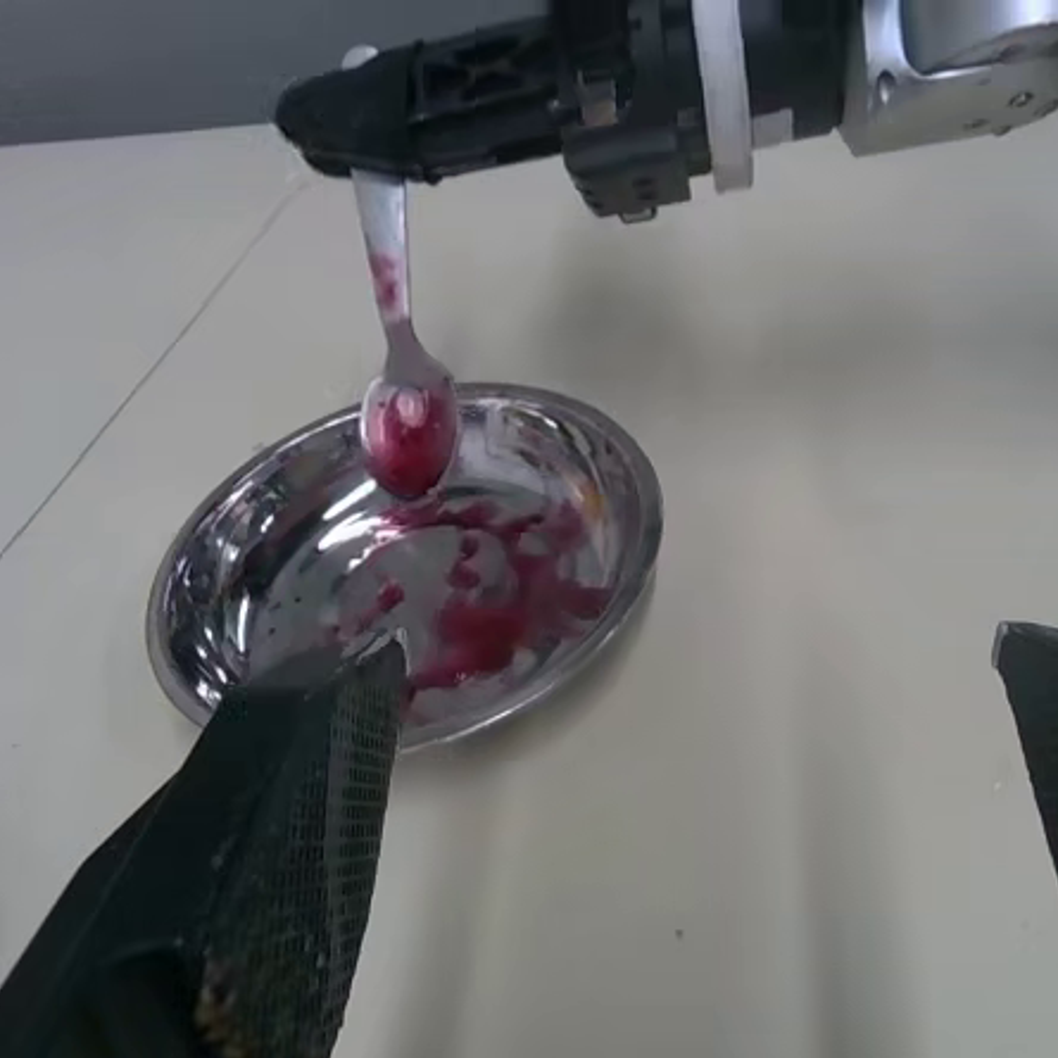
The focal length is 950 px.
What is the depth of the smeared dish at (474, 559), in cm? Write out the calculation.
True size ≈ 13.8 cm
Opposite edges: (145, 624), (661, 523)
Size in the image = sqrt((661 - 145)^2 + (624 - 523)^2) = 526 px
Depth = focal length * true size / size in the image = 950 * 13.8 / 526 = 24.9 cm
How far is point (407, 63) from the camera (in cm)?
23.1
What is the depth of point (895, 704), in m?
0.223
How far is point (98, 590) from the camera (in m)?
0.295
